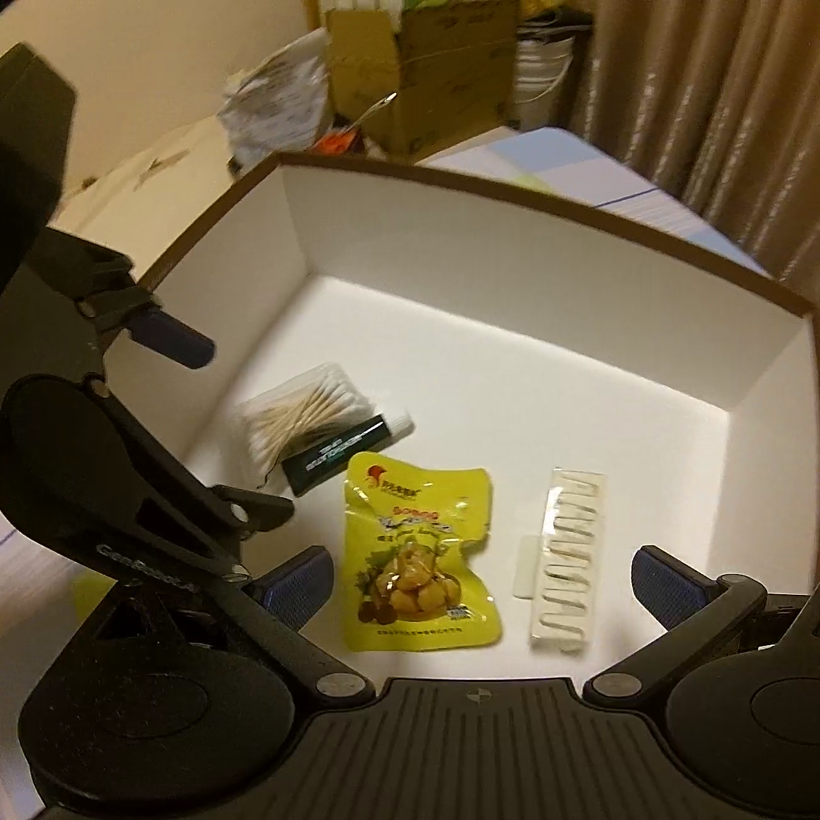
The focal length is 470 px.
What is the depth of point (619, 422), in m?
0.281
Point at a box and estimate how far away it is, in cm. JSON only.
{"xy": [449, 67], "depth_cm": 80.1}
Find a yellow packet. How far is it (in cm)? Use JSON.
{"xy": [410, 590], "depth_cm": 22.3}
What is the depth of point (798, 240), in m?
0.976
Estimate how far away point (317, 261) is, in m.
0.321
